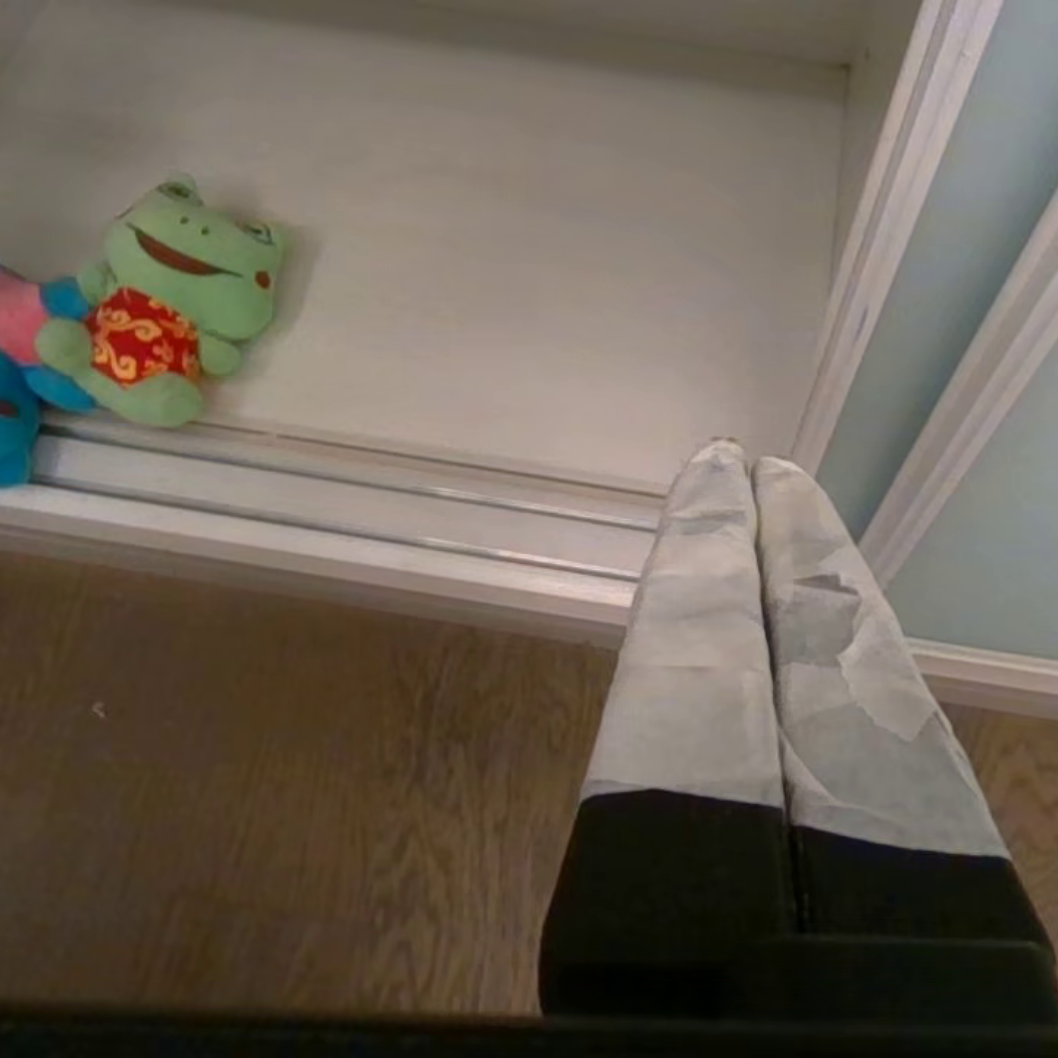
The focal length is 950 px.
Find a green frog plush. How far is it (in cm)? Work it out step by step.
Pixel: (178, 284)
Opposite edges: (87, 409), (223, 213)
Size in pixels = sqrt((223 - 87)^2 + (409 - 213)^2) = 239 px
Physical size ≈ 18.4 cm
Depth = focal length * physical size / size in pixels = 950 * 18.4 / 239 = 73.1 cm
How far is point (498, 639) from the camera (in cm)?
78.3
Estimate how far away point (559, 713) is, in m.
0.761
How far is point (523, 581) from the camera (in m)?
0.730
